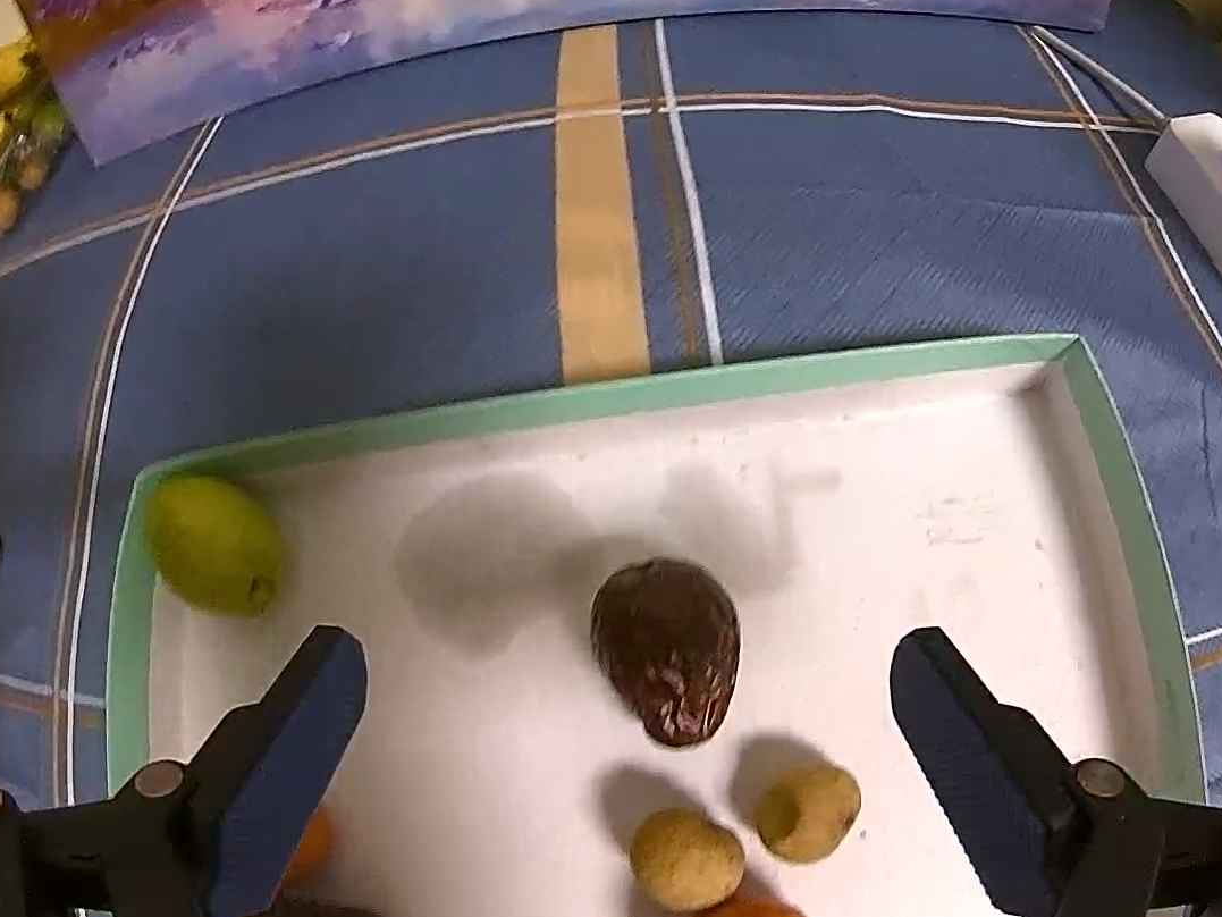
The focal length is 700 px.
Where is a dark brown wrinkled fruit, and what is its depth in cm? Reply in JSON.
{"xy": [667, 652], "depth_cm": 14.8}
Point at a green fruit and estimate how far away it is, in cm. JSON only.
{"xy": [216, 544], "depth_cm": 16.5}
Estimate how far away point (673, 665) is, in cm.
14.7
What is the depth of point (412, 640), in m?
0.180
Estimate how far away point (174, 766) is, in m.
0.066
